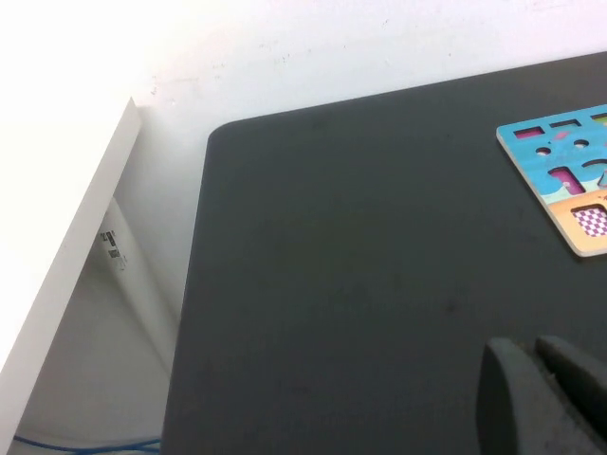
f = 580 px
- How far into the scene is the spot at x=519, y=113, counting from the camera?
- About 59.6 centimetres.
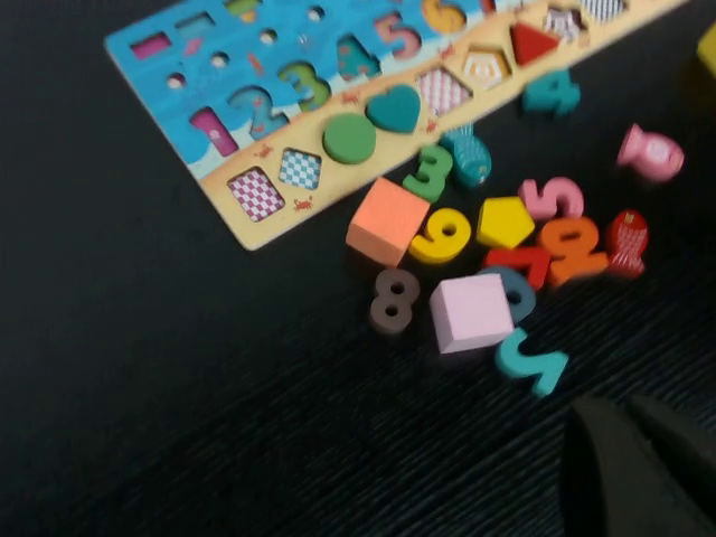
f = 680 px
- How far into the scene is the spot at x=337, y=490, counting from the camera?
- About 38.2 centimetres.
